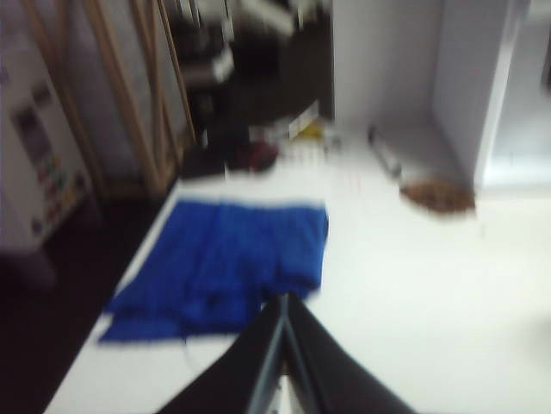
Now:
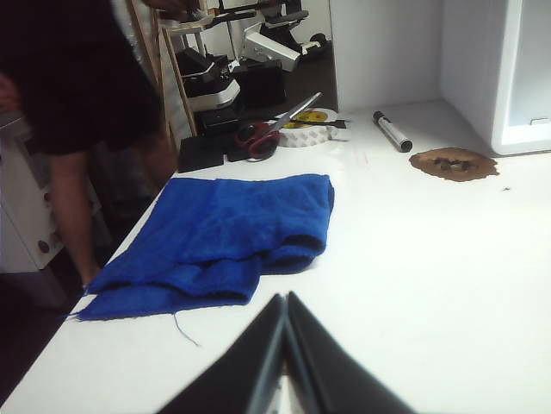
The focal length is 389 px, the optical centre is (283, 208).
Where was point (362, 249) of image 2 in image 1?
[353, 285]
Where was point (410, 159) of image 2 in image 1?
[399, 187]
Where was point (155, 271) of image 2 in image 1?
[167, 300]
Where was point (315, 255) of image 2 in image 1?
[311, 293]
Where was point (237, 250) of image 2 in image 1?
[241, 284]
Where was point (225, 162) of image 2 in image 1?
[226, 177]
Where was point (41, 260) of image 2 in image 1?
[36, 241]
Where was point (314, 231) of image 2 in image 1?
[311, 269]
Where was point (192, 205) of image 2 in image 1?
[197, 229]
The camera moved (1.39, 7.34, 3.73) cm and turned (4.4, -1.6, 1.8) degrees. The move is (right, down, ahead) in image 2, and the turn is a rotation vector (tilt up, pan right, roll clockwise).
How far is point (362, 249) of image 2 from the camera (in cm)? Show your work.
Same point in image 1: (353, 285)
Lens distortion: small
With the camera's turn undone = (353, 285) rotated by (-4.4, 1.6, -1.8) degrees = (369, 315)
Shift in y = 315 − 249 = 66 px
Pixels from centre = 315 − 208 = 107 px
Depth = (focal length × move down − pixels from centre × move ahead) / shift = (389 × 7.34 − 107 × 3.73) / 66 = (2855.26 − 399.11) / 66 = 2456.15 / 66 = 37.2 cm
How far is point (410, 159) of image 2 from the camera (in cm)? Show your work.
Same point in image 1: (399, 187)
Lens distortion: small
With the camera's turn undone = (399, 187) rotated by (-4.4, 1.6, -1.8) degrees = (410, 213)
Shift in y = 213 − 159 = 54 px
Pixels from centre = 213 − 208 = 5 px
Depth = (focal length × move down − pixels from centre × move ahead) / shift = (389 × 7.34 − 5 × 3.73) / 54 = (2855.26 − 18.65) / 54 = 2836.61 / 54 = 52.5 cm
